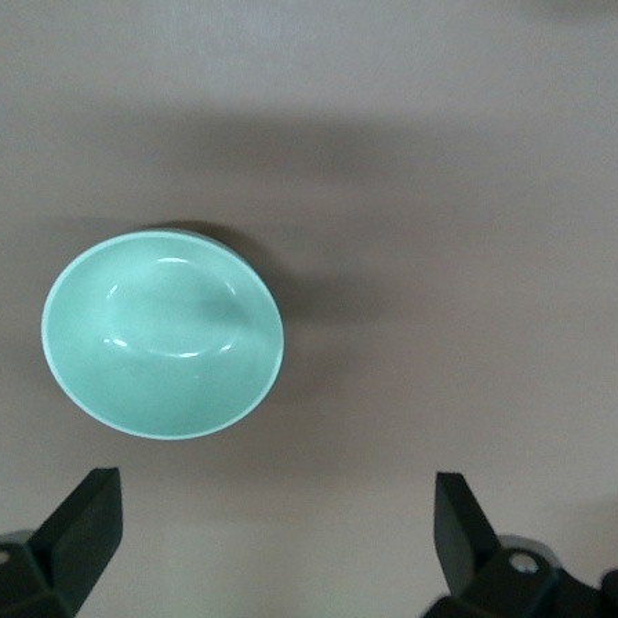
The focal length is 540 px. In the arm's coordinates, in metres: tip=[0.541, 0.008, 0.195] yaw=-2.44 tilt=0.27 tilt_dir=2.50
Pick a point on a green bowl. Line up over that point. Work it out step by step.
Green bowl: at (163, 331)
Where the gripper would land: (278, 268)
Gap right in the picture ≈ -0.077 m
Gap up in the picture ≈ -0.038 m
Picture right, in the arm's axes = (cos(yaw), sin(yaw)) = (cos(-2.44), sin(-2.44)) = (-0.764, -0.645)
Picture up, in the arm's axes = (-sin(yaw), cos(yaw)) = (0.645, -0.764)
Move = gap right × picture right + gap up × picture up = -0.077 × (-0.764, -0.645) + (-0.038) × (0.645, -0.764) = (0.034, 0.079) m
Target = tip + move = (0.541, 0.008) + (0.034, 0.079) = (0.575, 0.087) m
Distance to move = √(0.034² + 0.079²) = 0.086 m
Lined up to begin with (within 0.02 m)? 0.086 ≥ 0.02, so no
